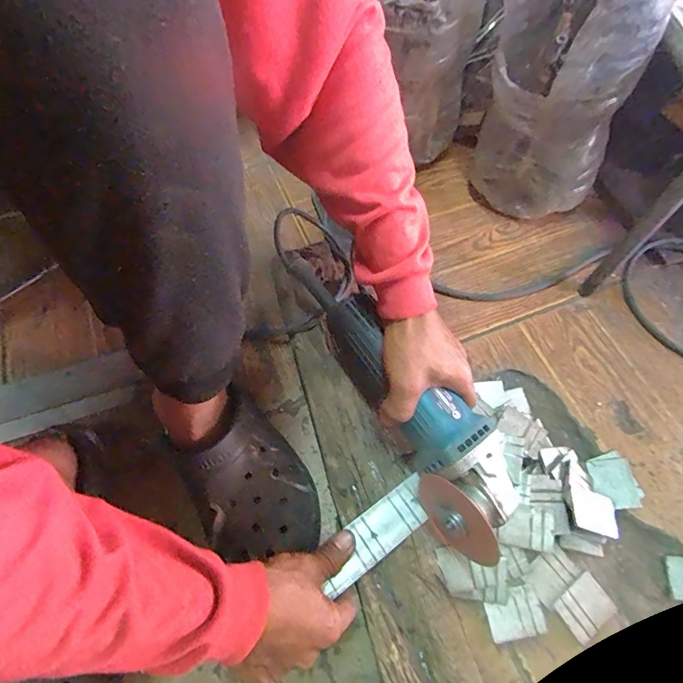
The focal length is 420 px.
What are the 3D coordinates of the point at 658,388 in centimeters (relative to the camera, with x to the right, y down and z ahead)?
(37.7, 5.6, 50.2)

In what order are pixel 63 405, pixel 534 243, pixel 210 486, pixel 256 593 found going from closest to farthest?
pixel 256 593 → pixel 210 486 → pixel 63 405 → pixel 534 243

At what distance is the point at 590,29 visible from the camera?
1.321 feet

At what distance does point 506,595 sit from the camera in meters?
0.39

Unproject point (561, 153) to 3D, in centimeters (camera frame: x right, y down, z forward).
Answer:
(27.9, -23.8, 53.5)

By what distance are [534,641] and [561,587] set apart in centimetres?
5.4

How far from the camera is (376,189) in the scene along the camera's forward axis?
324 mm

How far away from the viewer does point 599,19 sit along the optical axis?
0.39 metres

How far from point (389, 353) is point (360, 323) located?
0.05 m

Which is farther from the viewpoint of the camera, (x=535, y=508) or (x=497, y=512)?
(x=535, y=508)

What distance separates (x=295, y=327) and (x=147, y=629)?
327 mm

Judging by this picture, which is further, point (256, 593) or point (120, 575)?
point (256, 593)

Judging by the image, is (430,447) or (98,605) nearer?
(98,605)

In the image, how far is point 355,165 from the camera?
31.9 centimetres

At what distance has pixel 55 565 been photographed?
21.2 centimetres

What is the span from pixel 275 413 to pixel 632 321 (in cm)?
47.2

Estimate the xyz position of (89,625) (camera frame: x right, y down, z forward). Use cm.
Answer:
(-12.8, 14.4, 21.4)

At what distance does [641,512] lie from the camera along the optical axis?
1.434 feet

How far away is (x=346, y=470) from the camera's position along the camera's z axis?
422 mm

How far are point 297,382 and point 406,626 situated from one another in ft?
0.87

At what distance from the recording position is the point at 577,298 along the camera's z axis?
0.56 meters

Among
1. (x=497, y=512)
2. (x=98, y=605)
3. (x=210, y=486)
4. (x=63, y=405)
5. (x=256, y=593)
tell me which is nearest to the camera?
(x=98, y=605)

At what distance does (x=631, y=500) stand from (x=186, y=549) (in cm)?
42.8
